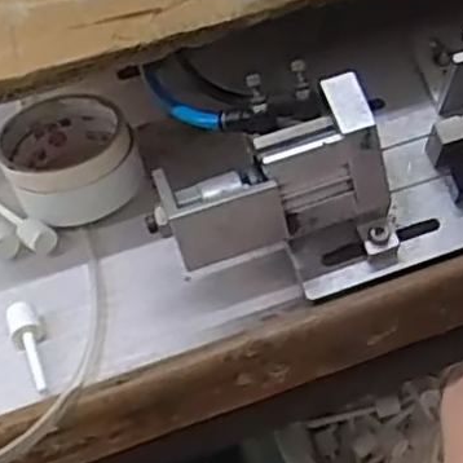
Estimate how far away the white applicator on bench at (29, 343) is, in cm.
49.6
